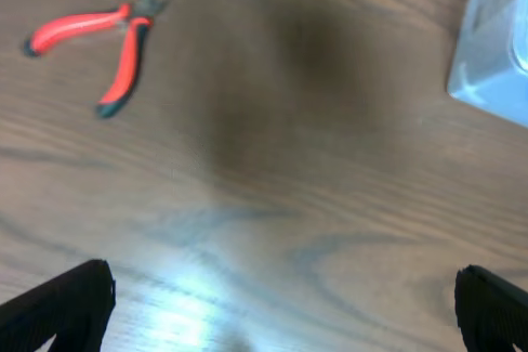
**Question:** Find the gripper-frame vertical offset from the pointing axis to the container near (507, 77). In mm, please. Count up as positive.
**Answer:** 20

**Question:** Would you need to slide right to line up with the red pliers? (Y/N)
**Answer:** N.

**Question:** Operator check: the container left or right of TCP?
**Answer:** right

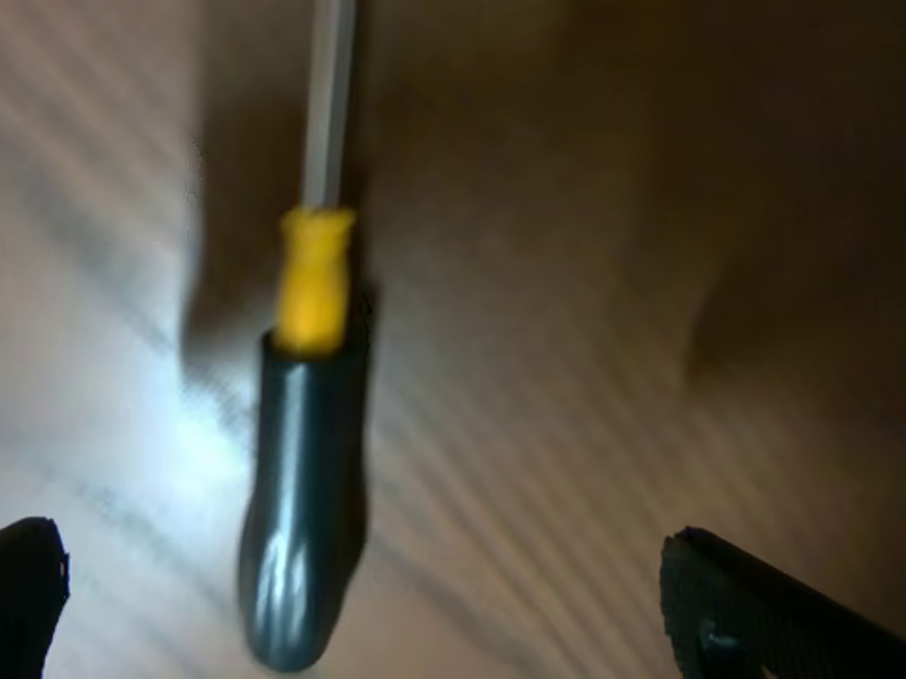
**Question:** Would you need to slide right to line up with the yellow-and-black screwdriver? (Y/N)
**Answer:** N.

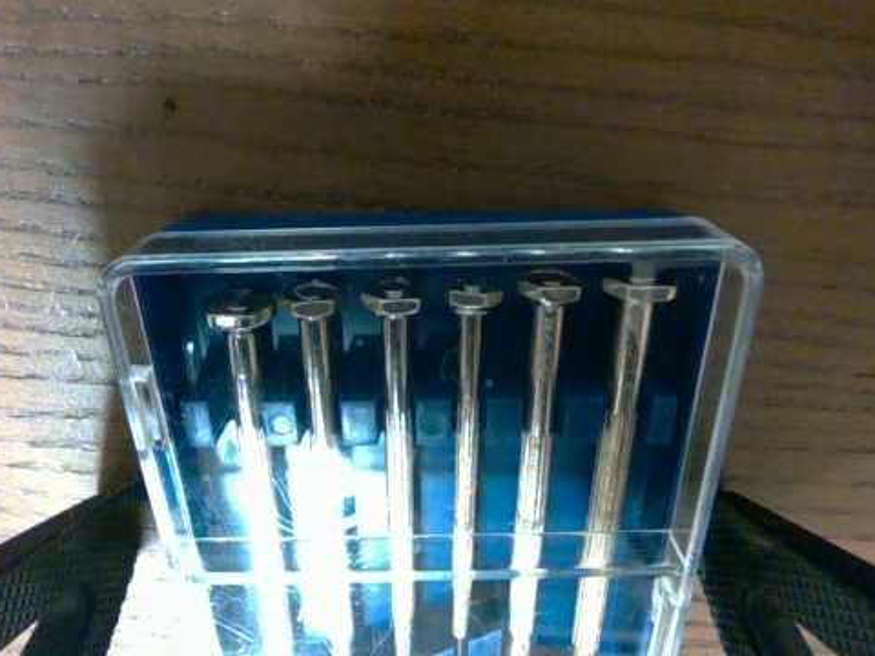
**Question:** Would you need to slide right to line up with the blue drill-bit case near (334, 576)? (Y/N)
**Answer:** N.

